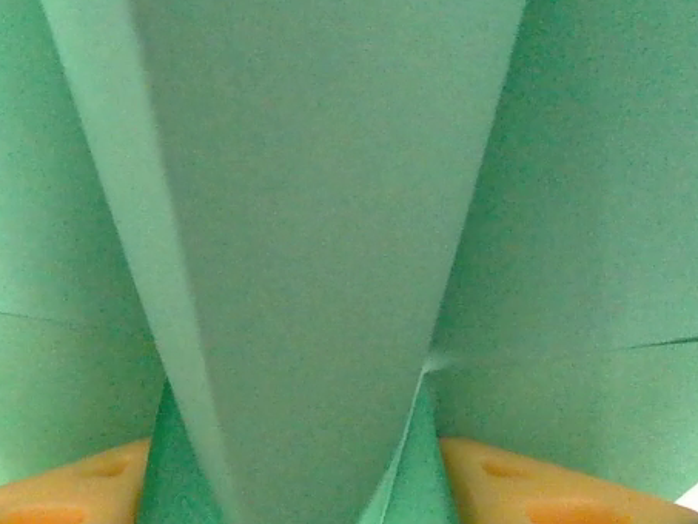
Relative to the camera, the point at (632, 441) sits at a depth of 89 millimeters.
The point at (597, 91) and the point at (618, 248) sit about 20 millimeters from each other.
Looking through the camera, the point at (618, 248) is about 77 millimeters away.
The distance between the camera and the point at (651, 309) comes out to 80 millimeters.
The depth of the point at (53, 120) is 61 millimeters.
The 3D distance between the point at (694, 333) and the point at (53, 120) comes to 82 millimeters.
From where the picture was taken, the point at (550, 370) is about 84 millimeters away.
